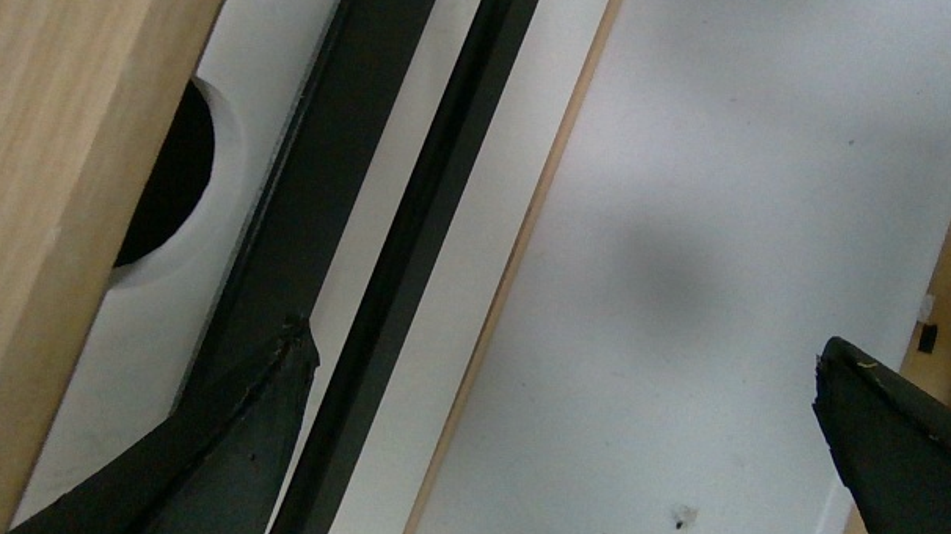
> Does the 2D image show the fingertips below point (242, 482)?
No.
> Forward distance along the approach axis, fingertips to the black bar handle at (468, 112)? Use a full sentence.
The forward distance from the fingertips along the approach axis to the black bar handle at (468, 112) is 4.2 centimeters.
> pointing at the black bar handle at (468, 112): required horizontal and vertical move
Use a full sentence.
Centering the claw on the black bar handle at (468, 112) means moving it 1.5 centimeters left and 2.1 centimeters up.
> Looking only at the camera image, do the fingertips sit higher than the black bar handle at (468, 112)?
No.
